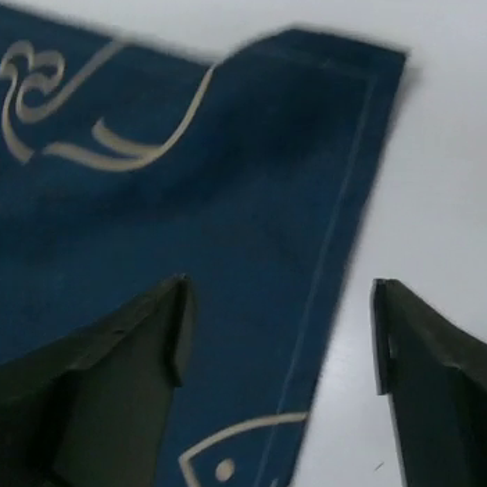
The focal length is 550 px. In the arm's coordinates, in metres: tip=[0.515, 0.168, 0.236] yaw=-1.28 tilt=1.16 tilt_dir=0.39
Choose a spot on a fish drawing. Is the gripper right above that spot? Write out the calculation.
Fish drawing: pixel (224, 471)
Spot straight below the gripper: (368, 338)
Gap right in the image: about -0.094 m
Gap up in the image: about -0.083 m
Image right, in the arm's axes = (cos(yaw), sin(yaw)) = (cos(-1.28), sin(-1.28)) = (0.287, -0.958)
Image up, in the arm's axes = (-sin(yaw), cos(yaw)) = (0.958, 0.287)
Move = gap right * image right + gap up * image up = -0.094 * (0.287, -0.958) + (-0.083) * (0.958, 0.287) = (-0.106, 0.066) m
New position = tip + move = (0.515, 0.168) + (-0.106, 0.066) = (0.409, 0.234) m
Distance to move = sqrt((-0.106)^2 + 0.066^2) = 0.125 m
Lined up (within 0.02 m)? 0.125 >= 0.02, so no
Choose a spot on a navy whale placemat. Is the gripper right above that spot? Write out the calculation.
Navy whale placemat: pixel (45, 168)
Spot straight below the gripper: (368, 338)
Gap right in the image: about -0.251 m
Gap up in the image: about 0.131 m
Image right, in the arm's axes = (cos(yaw), sin(yaw)) = (cos(-1.28), sin(-1.28)) = (0.287, -0.958)
Image up, in the arm's axes = (-sin(yaw), cos(yaw)) = (0.958, 0.287)
Move = gap right * image right + gap up * image up = -0.251 * (0.287, -0.958) + 0.131 * (0.958, 0.287) = (0.053, 0.278) m
New position = tip + move = (0.515, 0.168) + (0.053, 0.278) = (0.568, 0.446) m
Distance to move = sqrt(0.053^2 + 0.278^2) = 0.283 m
Lined up (within 0.02 m)? 0.283 >= 0.02, so no
